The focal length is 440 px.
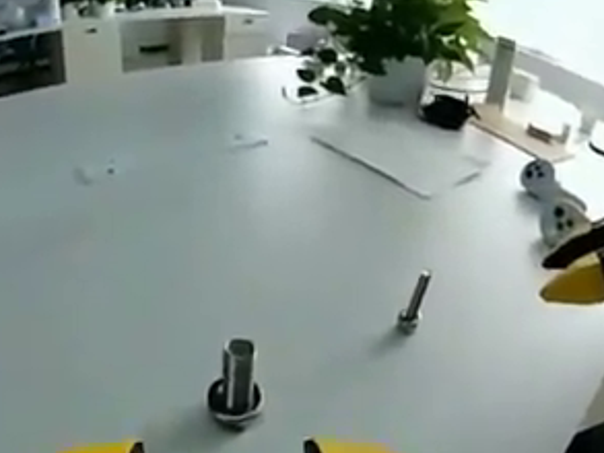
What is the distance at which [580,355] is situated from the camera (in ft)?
1.21

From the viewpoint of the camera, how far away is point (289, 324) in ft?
1.18

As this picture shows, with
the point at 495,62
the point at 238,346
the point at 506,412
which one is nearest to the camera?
the point at 238,346

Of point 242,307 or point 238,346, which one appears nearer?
point 238,346

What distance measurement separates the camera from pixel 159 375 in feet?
0.96

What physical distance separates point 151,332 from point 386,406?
0.19 meters

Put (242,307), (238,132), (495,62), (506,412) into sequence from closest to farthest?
(506,412)
(242,307)
(238,132)
(495,62)

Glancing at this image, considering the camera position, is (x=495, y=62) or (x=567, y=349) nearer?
(x=567, y=349)

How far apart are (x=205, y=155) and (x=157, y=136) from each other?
0.11m

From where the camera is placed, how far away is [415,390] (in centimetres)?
31.6

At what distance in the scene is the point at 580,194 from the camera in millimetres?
740

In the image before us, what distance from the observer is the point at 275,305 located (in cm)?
37.6

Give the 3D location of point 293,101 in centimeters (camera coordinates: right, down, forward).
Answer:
(-1.1, -26.6, 91.0)

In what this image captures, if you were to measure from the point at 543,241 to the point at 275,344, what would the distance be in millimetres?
428

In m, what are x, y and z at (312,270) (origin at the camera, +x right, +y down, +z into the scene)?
(0.010, 0.043, 0.425)

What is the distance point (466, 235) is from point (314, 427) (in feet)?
1.12

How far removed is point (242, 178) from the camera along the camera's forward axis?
574 mm

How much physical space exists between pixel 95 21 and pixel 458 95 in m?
2.52

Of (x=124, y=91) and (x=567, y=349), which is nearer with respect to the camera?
(x=567, y=349)

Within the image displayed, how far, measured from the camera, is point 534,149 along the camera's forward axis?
912 millimetres

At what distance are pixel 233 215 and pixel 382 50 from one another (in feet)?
1.93

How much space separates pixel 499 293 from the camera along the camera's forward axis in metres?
0.44

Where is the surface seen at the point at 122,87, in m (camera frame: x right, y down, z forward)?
(-0.410, -0.336, 0.931)
